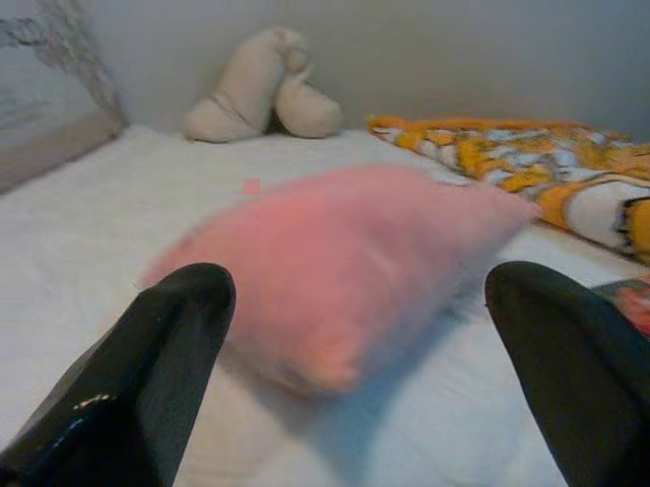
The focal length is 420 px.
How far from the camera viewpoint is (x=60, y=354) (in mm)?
374

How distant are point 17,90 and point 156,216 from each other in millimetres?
475

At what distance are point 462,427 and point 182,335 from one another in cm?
31.1

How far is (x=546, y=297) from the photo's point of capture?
80 millimetres

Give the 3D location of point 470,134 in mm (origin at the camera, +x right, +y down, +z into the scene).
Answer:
(409, -320, 1198)

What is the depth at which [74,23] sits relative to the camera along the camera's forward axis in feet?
3.539

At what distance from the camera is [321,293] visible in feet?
0.930

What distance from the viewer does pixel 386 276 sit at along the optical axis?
0.313 meters

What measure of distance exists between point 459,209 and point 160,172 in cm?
68.5

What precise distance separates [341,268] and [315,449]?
0.444 feet

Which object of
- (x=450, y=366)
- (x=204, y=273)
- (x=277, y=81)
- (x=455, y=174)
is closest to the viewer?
(x=204, y=273)

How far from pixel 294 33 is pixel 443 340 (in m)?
0.995

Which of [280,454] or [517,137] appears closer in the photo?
[280,454]

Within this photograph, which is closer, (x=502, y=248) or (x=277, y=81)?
(x=502, y=248)

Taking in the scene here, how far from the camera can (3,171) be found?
0.769 metres

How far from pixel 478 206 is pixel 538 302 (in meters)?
0.364

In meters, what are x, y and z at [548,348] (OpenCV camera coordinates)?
(0.042, 0.020, 0.080)

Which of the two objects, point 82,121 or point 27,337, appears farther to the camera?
point 82,121

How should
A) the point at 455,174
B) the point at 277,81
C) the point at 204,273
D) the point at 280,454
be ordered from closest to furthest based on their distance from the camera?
the point at 204,273, the point at 280,454, the point at 455,174, the point at 277,81

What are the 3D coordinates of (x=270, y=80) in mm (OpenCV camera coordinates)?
(-159, -442, 1112)

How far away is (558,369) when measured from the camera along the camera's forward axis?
0.252 ft

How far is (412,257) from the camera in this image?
13.34 inches

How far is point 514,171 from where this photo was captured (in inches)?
30.56
